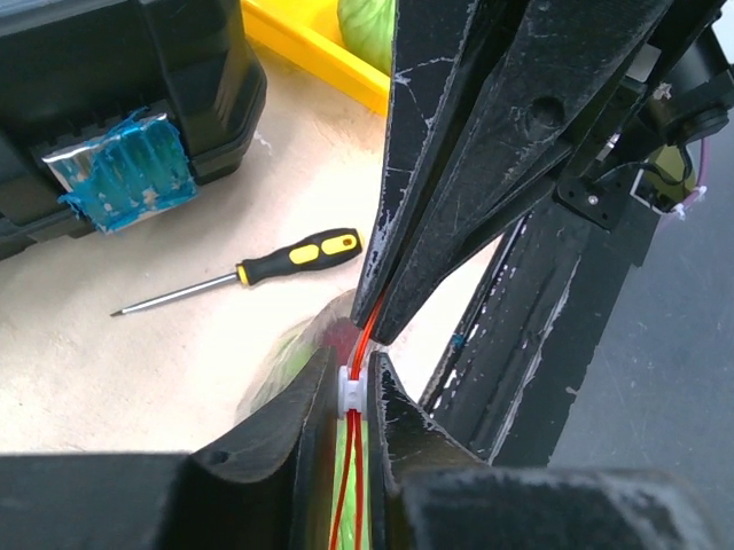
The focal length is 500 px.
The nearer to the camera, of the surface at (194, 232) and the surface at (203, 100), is the surface at (203, 100).
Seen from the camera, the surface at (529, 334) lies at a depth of 17.2 inches.
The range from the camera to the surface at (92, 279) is 14.9 inches.
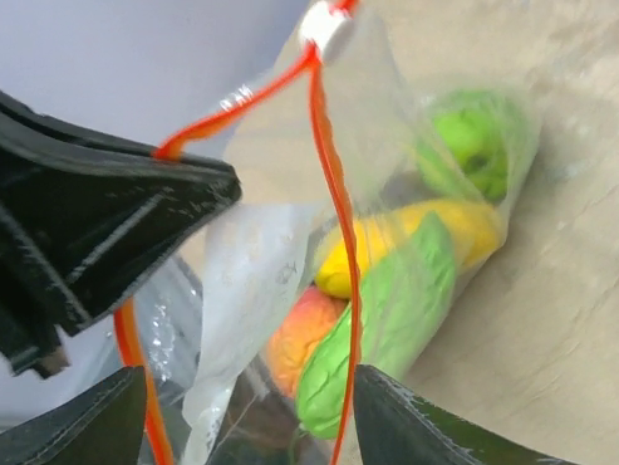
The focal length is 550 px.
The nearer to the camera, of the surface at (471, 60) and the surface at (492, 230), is the surface at (492, 230).
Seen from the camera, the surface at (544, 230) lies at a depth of 13.8 inches.
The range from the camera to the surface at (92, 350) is 25.6 inches.
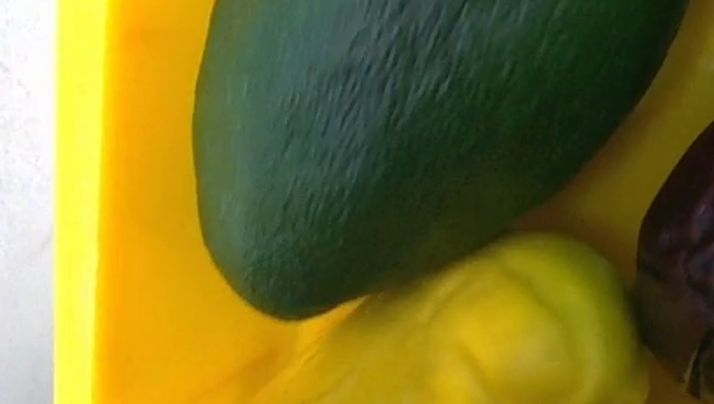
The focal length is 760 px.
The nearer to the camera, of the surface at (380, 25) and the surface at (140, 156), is the surface at (380, 25).
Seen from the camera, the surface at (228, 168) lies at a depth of 4.2 inches.
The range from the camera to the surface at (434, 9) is 3.5 inches.
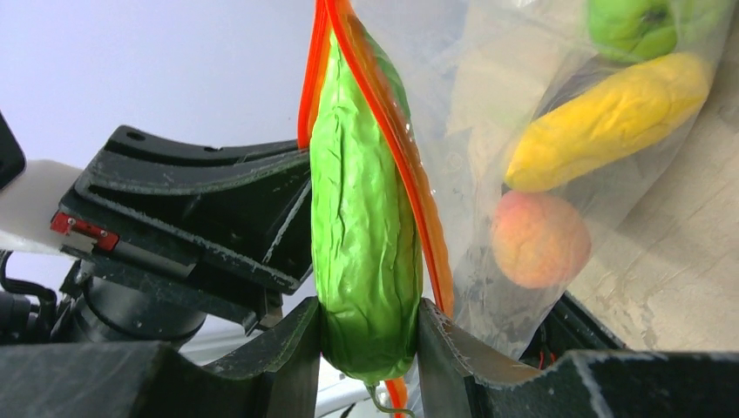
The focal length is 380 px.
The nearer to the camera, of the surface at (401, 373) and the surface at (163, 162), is the surface at (401, 373).
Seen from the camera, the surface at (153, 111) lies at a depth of 18.1 inches.
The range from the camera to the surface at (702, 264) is 9.4 inches.
